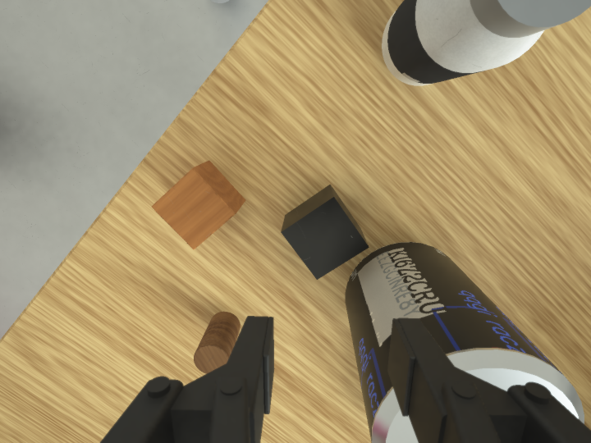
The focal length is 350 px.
the cube located at (323, 232) z distance from camera	18.2 cm.
the bottle located at (466, 35) depth estimate	10.9 cm.
deeper of the can located at (451, 322) and the spot at (553, 301)	The spot at (553, 301).
the spot at (185, 7) observed depth	84.7 cm.
farther from camera (the cylinder located at (217, 342) vs the spot at (4, 29))	The spot at (4, 29).
the spot at (396, 205) distance to camera	21.1 cm.
